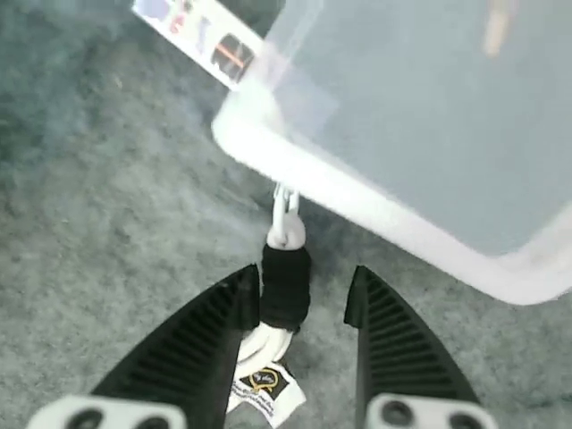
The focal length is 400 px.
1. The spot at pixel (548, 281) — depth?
Roughly 153 millimeters.
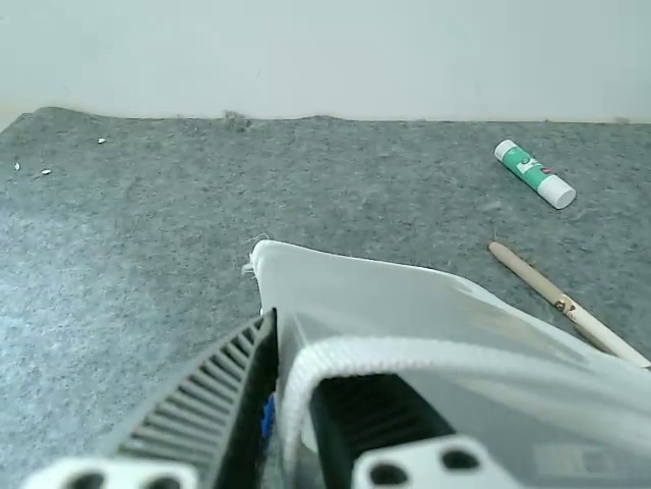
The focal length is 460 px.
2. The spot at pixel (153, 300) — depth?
Roughly 327 millimeters.
